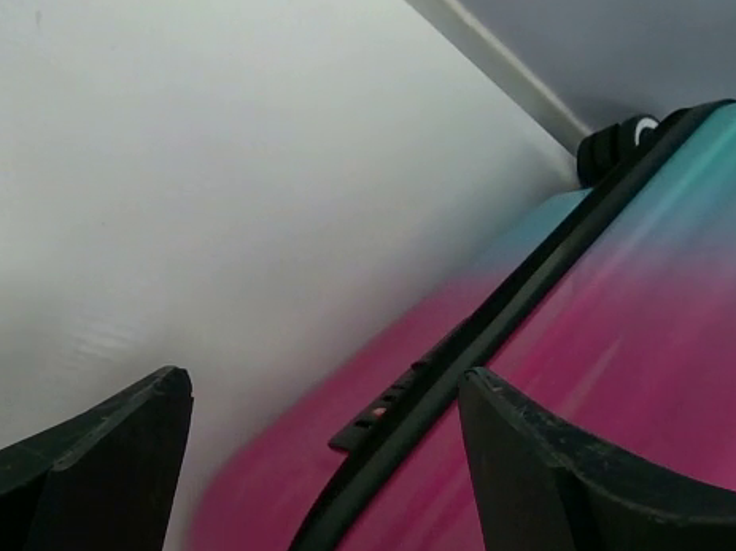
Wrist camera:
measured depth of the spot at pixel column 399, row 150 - 36.3 centimeters
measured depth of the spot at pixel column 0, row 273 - 23.0 centimeters
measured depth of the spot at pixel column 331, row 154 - 33.2 centimeters
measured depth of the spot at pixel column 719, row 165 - 27.8 centimeters
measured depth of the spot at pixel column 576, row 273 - 26.5 centimeters
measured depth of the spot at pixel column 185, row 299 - 27.7 centimeters
